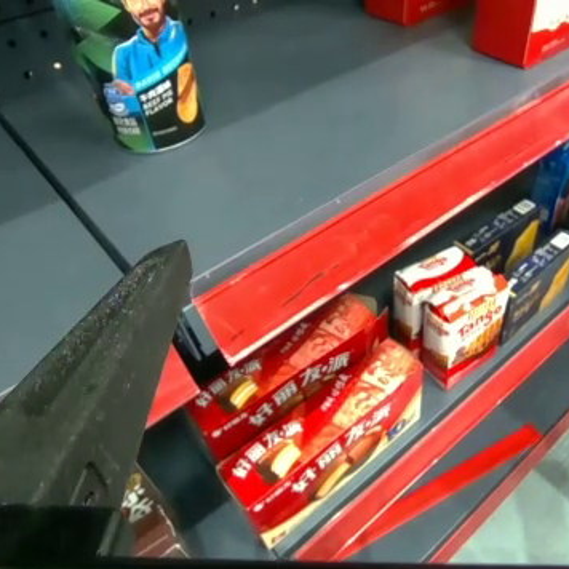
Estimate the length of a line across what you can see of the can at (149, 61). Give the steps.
True span ≈ 5.8 cm
Endpoints: (92, 81), (187, 49)
Span in pixels = √((187 − 92)² + (81 − 49)²) = 100 px
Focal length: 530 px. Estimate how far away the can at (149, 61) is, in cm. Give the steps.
Depth = focal length × true span ÷ span in pixels = 530 × 5.8 ÷ 100 = 30.7 cm
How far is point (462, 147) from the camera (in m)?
0.351
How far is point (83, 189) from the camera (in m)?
0.320
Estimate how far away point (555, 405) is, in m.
1.089
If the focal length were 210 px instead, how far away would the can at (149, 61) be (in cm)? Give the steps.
Depth = focal length × true span ÷ span in pixels = 210 × 5.8 ÷ 100 = 12.2 cm
